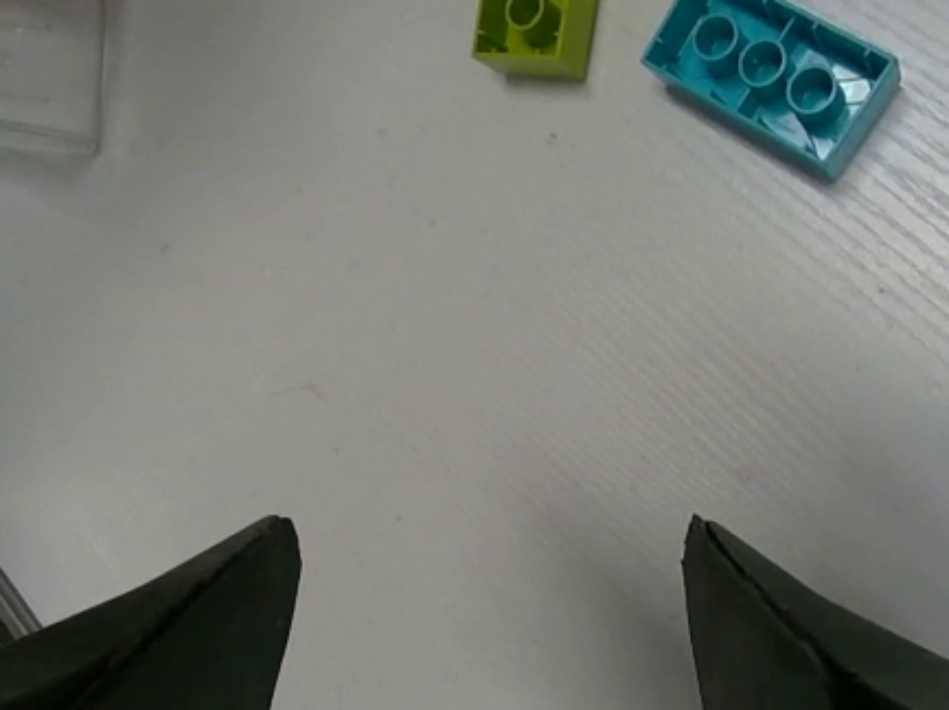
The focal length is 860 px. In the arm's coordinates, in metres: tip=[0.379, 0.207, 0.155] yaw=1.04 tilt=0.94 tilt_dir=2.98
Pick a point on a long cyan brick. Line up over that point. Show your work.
Long cyan brick: at (772, 64)
Spot straight below the gripper: (700, 481)
Gap right in the image ≈ 0.024 m
Gap up in the image ≈ 0.122 m
Image right, in the arm's axes = (cos(yaw), sin(yaw)) = (cos(1.04), sin(1.04)) = (0.506, 0.862)
Image up, in the arm's axes = (-sin(yaw), cos(yaw)) = (-0.862, 0.506)
Move = gap right × image right + gap up × image up = 0.024 × (0.506, 0.862) + 0.122 × (-0.862, 0.506) = (-0.093, 0.082) m
New position = tip + move = (0.379, 0.207) + (-0.093, 0.082) = (0.286, 0.289) m
Length of the move = √((-0.093)² + 0.082²) = 0.124 m
Lined up before the move (within 0.02 m)? 0.124 ≥ 0.02, so no
